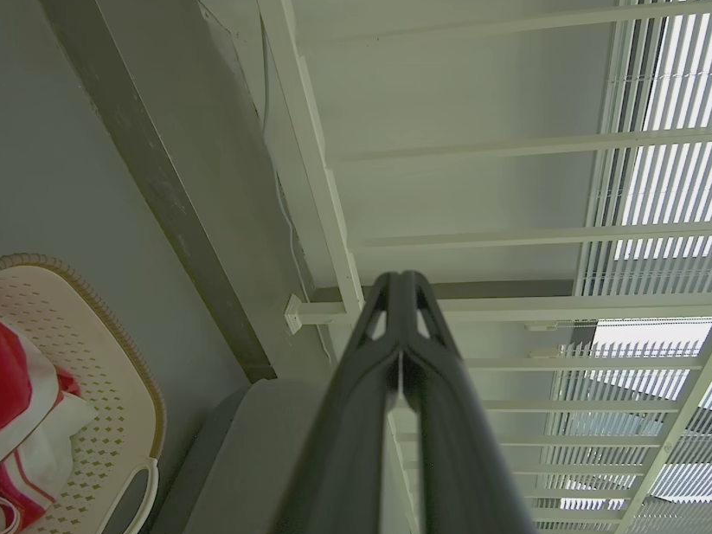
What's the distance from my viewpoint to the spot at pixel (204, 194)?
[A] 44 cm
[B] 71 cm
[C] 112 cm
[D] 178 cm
B
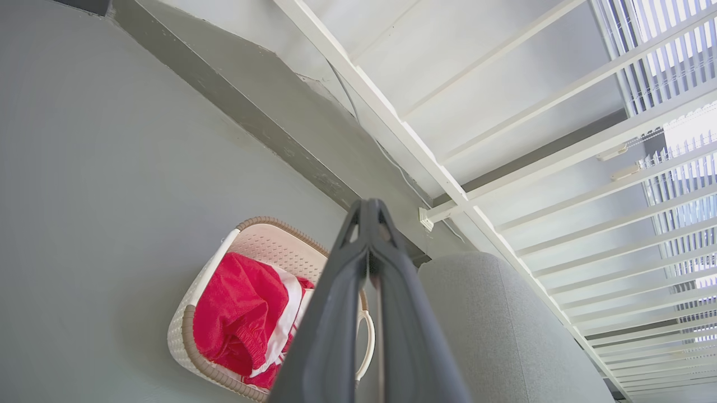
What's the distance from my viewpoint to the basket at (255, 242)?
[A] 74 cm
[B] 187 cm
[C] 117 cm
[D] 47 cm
D
